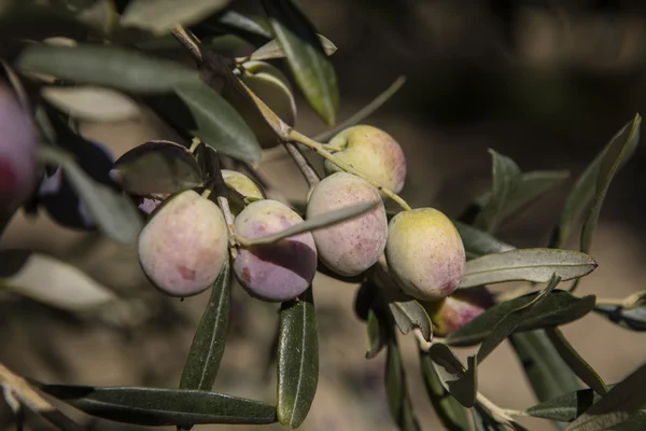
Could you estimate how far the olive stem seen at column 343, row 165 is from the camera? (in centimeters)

26.9 cm.

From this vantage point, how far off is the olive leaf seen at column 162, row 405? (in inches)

10.7 in.

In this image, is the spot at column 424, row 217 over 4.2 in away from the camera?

Yes.

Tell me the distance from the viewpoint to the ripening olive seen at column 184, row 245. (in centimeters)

24.2 cm.

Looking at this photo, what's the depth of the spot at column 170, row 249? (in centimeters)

24.3 cm.

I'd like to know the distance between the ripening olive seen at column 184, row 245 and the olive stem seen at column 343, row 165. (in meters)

0.047 m.

